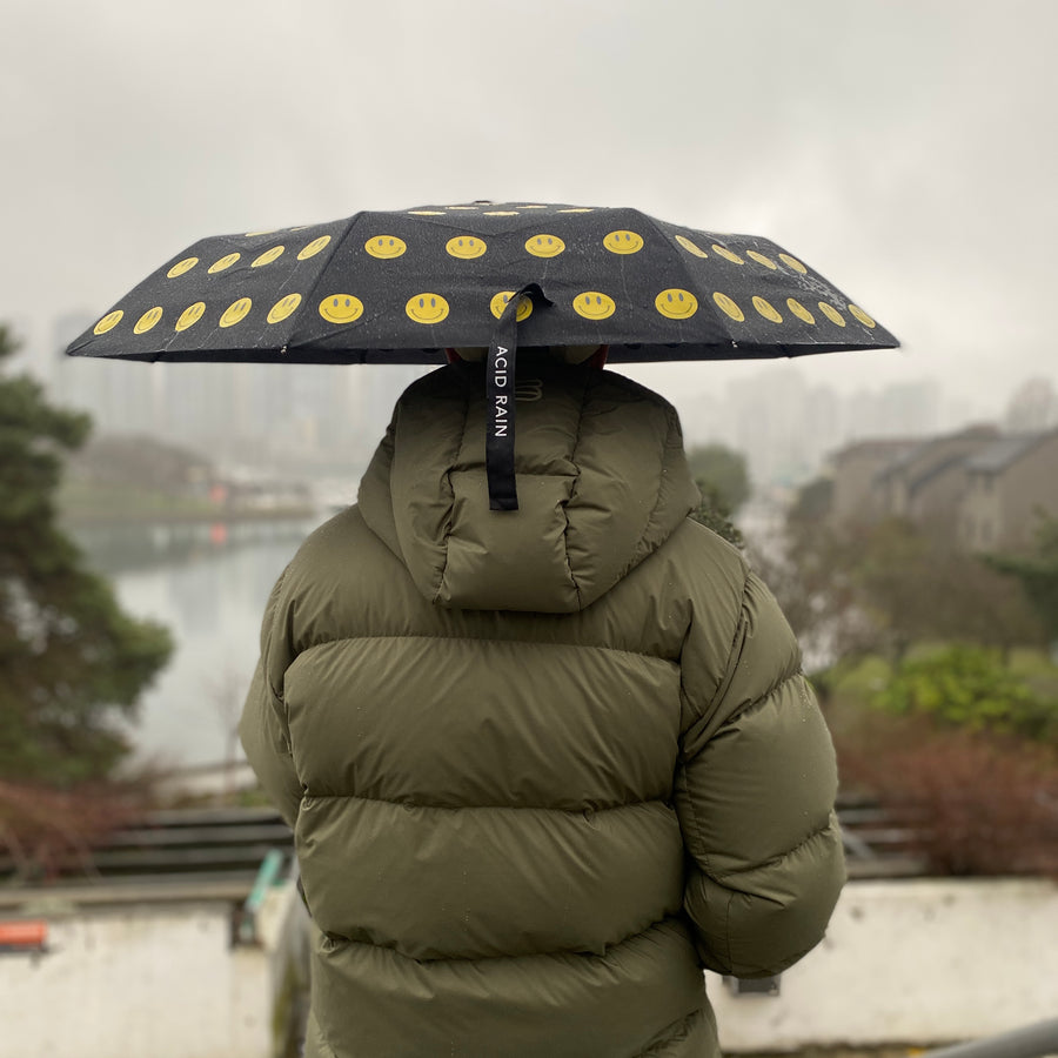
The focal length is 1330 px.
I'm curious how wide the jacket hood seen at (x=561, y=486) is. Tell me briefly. Looks like 0.34 meters.
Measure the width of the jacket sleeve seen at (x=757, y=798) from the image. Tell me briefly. Approximately 0.18 meters.
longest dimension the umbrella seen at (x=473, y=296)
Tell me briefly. Roughly 0.86 meters.
